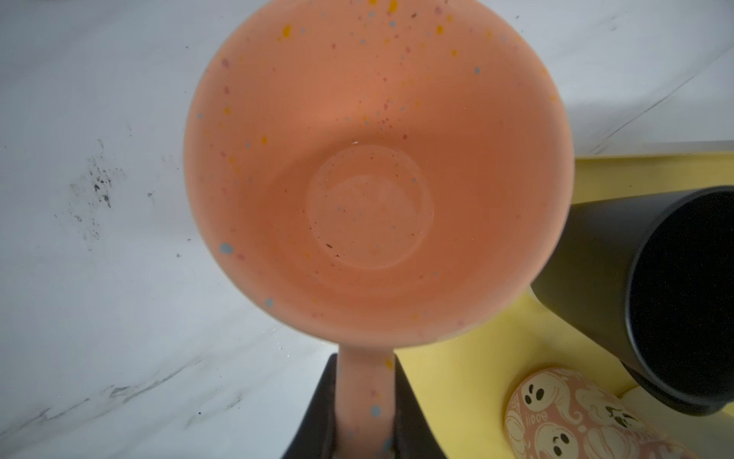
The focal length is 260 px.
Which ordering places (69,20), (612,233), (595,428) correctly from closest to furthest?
(612,233), (595,428), (69,20)

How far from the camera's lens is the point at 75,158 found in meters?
0.194

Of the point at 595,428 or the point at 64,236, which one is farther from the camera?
the point at 64,236

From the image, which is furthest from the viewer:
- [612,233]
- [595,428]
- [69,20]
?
[69,20]

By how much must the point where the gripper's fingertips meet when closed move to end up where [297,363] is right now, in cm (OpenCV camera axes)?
(-5.3, 5.5, 11.5)

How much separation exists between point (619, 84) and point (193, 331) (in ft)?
1.271

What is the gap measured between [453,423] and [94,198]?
0.330 meters

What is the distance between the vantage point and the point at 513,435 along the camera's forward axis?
0.646ft

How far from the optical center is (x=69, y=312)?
200 millimetres

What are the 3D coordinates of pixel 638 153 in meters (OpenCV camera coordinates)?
(0.225, -0.053, 0.210)

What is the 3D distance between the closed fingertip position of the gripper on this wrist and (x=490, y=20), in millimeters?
107

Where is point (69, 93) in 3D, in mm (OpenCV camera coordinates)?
(-219, -90, 191)

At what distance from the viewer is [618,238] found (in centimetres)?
11.5

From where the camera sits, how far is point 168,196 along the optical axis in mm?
198

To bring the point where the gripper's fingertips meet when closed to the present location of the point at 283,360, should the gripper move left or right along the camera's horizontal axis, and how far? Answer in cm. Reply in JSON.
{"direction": "left", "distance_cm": 6.4}

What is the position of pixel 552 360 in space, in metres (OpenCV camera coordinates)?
(0.159, 0.108, 0.215)

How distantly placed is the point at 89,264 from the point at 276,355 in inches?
6.22

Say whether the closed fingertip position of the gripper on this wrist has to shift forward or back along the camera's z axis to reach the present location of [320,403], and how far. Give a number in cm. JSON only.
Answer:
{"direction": "back", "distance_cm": 3.0}

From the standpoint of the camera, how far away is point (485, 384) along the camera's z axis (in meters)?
0.214

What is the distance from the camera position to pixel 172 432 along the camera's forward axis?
20.8cm

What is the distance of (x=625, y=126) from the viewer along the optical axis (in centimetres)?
20.8

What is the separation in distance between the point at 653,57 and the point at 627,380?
0.819 feet

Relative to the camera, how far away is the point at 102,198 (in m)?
0.196

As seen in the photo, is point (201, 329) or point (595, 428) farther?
point (201, 329)

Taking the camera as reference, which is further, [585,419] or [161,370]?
[161,370]

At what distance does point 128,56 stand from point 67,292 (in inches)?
6.89

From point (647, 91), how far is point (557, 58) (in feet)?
0.260
